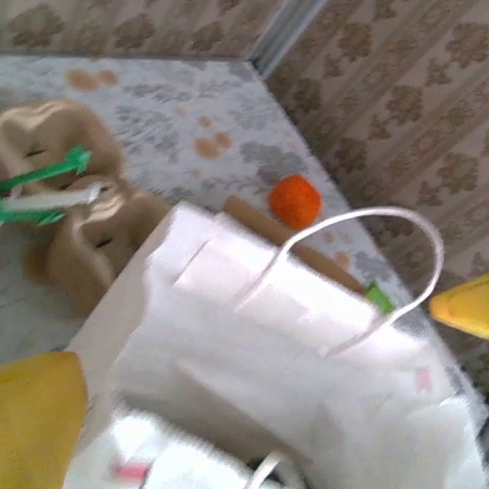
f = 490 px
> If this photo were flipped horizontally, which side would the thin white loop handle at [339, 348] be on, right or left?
left
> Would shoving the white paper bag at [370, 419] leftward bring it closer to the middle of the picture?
yes
